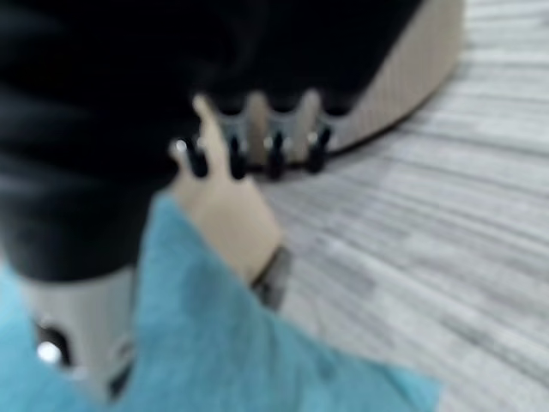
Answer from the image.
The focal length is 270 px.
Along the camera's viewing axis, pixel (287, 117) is 130 mm out.
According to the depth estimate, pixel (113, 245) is 64 mm from the camera.
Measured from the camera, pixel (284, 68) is 73 mm away.
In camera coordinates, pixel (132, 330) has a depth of 82 mm.
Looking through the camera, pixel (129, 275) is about 72 mm away.
